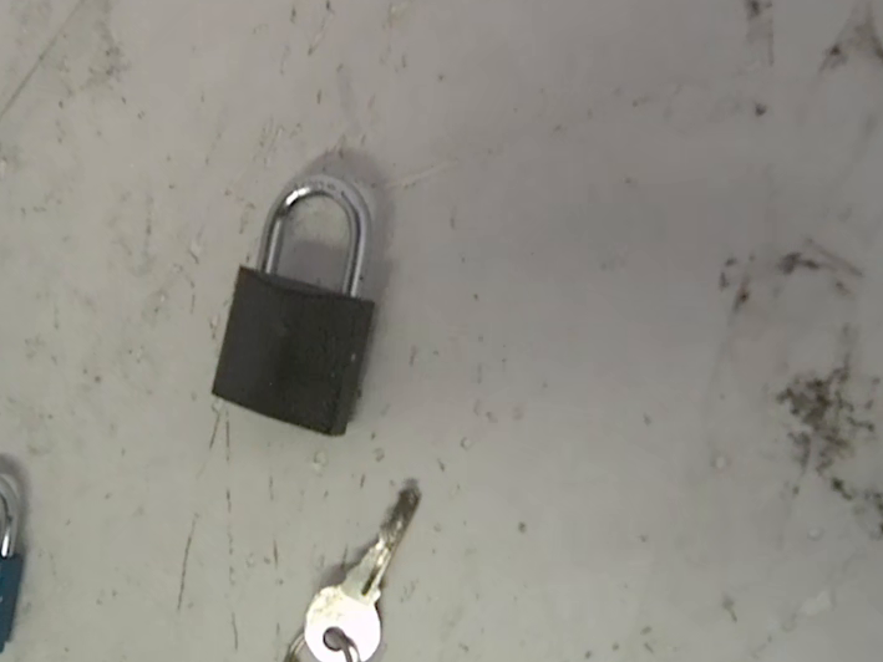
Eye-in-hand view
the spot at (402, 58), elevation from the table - 0.00 m.
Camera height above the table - 0.17 m.
